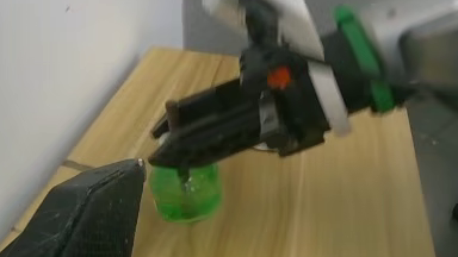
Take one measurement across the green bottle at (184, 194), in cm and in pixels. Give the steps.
Actual size ~ 4.9 cm
Edges: (152, 196), (221, 192)
Size in the image = sqrt((221 - 152)**2 + (196 - 192)**2) = 69 px
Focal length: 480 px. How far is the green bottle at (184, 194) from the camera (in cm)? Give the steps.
Distance from the camera = focal length * actual size / size in the image = 480 * 4.9 / 69 = 34.1 cm
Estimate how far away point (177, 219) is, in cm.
33.6
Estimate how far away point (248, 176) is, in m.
0.39
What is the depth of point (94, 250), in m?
0.07
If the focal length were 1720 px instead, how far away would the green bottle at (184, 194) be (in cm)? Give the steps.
Distance from the camera = focal length * actual size / size in the image = 1720 * 4.9 / 69 = 122.1 cm
